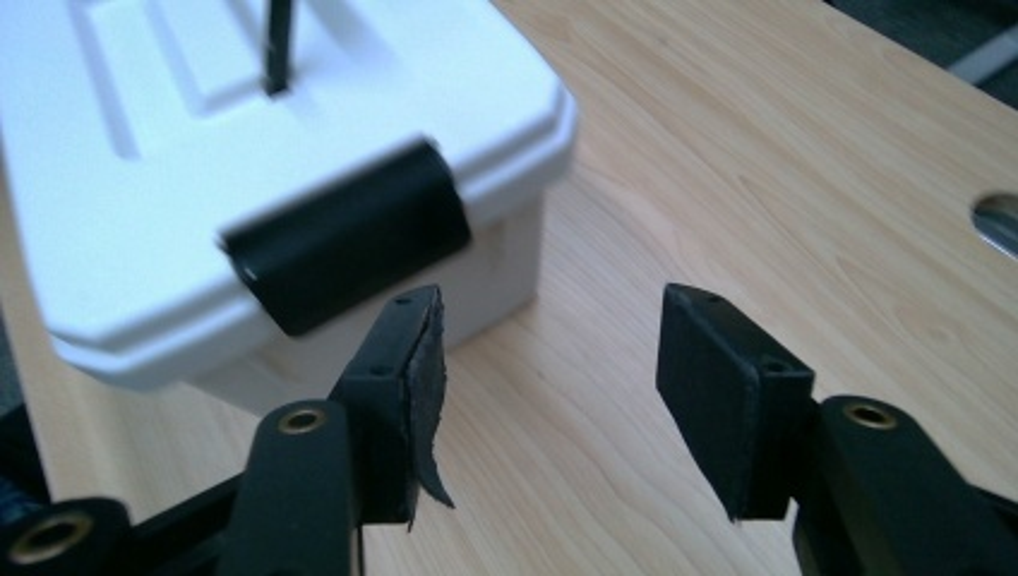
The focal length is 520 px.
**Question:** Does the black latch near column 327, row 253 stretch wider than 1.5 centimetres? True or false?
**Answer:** True.

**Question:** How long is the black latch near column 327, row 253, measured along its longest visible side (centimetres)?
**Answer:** 6.6 centimetres.

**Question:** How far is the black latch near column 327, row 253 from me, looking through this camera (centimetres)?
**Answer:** 15.5 centimetres.

